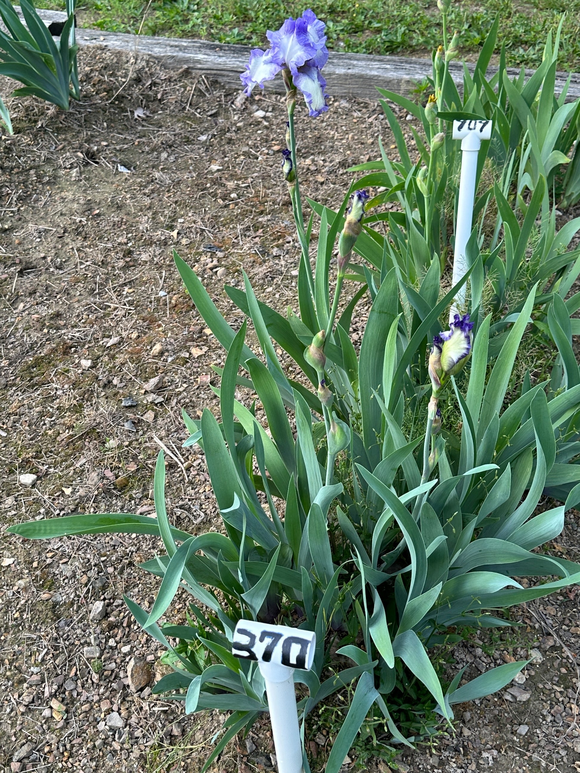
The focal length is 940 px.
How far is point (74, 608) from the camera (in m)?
1.670
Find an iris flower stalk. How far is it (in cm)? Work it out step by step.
Pixel: (298, 76)
Edge pixels: (291, 18), (311, 294)
Apparent span = √((311 - 291)² + (294 - 18)²) = 277 px
Actual span ≈ 36.1 cm
Depth = focal length · actual span / apparent span = 940 · 36.1 / 277 = 122.5 cm
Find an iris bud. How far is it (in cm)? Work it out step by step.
Pixel: (351, 229)
Edge pixels: (339, 273), (362, 191)
Apparent span = √((362 - 339)² + (273 - 191)²) = 85 px
Actual span ≈ 10.5 cm
Depth = focal length · actual span / apparent span = 940 · 10.5 / 85 = 116.1 cm
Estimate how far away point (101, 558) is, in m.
1.744
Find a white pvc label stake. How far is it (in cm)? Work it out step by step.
Pixel: (466, 198)
Edge pixels: (451, 321), (474, 120)
Apparent span = √((474 - 451)² + (321 - 120)²) = 202 px
Actual span ≈ 36.7 cm
Depth = focal length · actual span / apparent span = 940 · 36.7 / 202 = 170.8 cm
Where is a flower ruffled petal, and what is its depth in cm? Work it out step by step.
Pixel: (456, 344)
Edge pixels: (448, 373), (465, 314)
Apparent span = √((465 - 448)² + (373 - 314)²) = 61 px
Actual span ≈ 7.3 cm
Depth = focal length · actual span / apparent span = 940 · 7.3 / 61 = 112.5 cm
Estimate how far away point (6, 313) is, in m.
2.285
